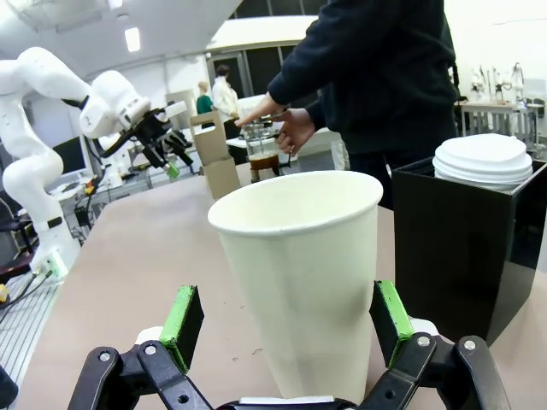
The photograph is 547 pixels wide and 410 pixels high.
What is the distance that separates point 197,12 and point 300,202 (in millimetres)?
4636

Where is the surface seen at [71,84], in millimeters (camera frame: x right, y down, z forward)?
(-587, -370, 715)

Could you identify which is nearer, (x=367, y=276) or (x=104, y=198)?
(x=367, y=276)

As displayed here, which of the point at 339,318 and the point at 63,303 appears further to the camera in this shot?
the point at 63,303

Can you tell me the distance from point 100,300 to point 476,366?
0.476 meters

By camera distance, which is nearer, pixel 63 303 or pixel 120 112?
pixel 63 303

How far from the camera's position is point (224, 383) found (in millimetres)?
241

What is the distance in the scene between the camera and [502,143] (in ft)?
0.669

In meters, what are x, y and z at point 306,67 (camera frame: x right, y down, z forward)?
(0.063, -0.278, 0.550)

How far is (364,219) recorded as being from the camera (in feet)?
0.394

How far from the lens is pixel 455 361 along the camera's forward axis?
0.079 metres

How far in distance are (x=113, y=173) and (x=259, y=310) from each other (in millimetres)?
2450

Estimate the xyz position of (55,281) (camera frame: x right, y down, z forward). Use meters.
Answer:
(-0.678, 0.214, 0.782)

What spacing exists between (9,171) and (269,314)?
92.1cm

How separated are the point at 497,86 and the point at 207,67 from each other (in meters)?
5.620

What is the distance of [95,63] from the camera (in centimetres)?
450.8

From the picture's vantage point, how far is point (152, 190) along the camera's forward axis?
110.0 centimetres

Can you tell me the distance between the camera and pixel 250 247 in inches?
4.96

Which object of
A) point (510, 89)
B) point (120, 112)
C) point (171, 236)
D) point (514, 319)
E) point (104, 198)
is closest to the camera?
point (514, 319)

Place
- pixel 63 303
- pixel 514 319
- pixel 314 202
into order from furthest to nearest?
pixel 63 303 → pixel 514 319 → pixel 314 202

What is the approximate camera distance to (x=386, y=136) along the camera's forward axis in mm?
611

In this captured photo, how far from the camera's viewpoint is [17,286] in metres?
0.797

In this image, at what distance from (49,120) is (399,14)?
684.9cm
